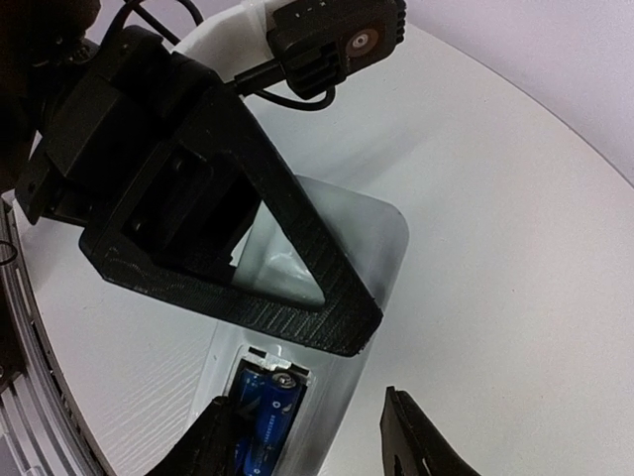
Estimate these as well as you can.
Prompt: What's the depth of point <32, 220> in this frame? Roughly is fine. Don't use digits.
Response: Seventy-four millimetres.

Prompt: What is the distance between the camera and point <298, 295>? Roughly is fine. Don't use digits.
Response: Ninety-two millimetres.

Prompt: Quick check: how far is point <32, 220> from point <212, 138>? Roughly is fine. Don't use digits.
Response: Fifty-eight millimetres.

Prompt: How far is point <212, 138> from me, looking through this camera? Roughly is fine. Don't use digits.
Response: Eighty-five millimetres.

Prompt: Compute the depth of point <348, 330> in camera coordinates. Roughly is fine. Don't use digits.
Response: Eighty-five millimetres.

Prompt: How far back from the lens is point <185, 79>? Roughly is fine. Don't use digits.
Response: Eighty-three millimetres.

Prompt: Camera-to-point <311, 15> range? Roughly is fine. Don't use digits.
Response: One hundred three millimetres.

Prompt: How far is point <298, 295> from point <185, 79>? Roughly is fine. Don't use digits.
Response: Sixty-eight millimetres.

